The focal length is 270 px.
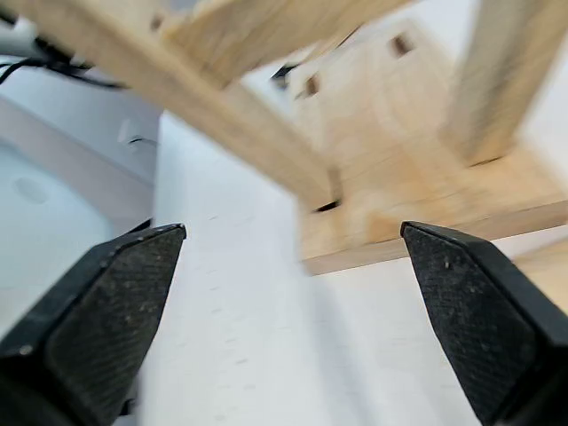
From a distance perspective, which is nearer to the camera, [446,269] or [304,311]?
[446,269]

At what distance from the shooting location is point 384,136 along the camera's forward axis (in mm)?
192

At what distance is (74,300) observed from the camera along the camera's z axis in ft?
0.17

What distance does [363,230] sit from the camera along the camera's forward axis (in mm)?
161

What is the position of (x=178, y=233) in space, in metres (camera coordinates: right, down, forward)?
(-0.039, 0.004, 0.095)

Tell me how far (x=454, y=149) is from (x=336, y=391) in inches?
5.94

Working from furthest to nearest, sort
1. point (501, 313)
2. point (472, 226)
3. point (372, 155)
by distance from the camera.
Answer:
point (372, 155) → point (472, 226) → point (501, 313)

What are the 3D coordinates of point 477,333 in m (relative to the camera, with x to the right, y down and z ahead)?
(0.044, 0.026, 0.063)

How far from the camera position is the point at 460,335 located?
0.07m

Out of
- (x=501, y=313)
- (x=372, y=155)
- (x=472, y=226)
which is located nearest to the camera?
(x=501, y=313)

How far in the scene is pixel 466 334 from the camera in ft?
0.22

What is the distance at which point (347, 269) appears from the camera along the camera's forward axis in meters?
0.17

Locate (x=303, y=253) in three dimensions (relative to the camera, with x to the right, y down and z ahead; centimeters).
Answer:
(0.9, 2.0, 17.3)

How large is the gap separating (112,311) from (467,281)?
83 millimetres

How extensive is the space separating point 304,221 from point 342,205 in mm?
27

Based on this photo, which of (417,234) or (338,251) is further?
(338,251)

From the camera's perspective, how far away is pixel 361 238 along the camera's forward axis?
159 millimetres

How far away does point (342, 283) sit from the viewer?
0.543 ft

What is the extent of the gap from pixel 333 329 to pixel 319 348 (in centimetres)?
1.3

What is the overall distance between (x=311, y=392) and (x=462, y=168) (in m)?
0.15

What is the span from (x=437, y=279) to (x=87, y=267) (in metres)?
0.09

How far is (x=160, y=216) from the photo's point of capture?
1.004 ft

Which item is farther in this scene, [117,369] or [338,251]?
[338,251]
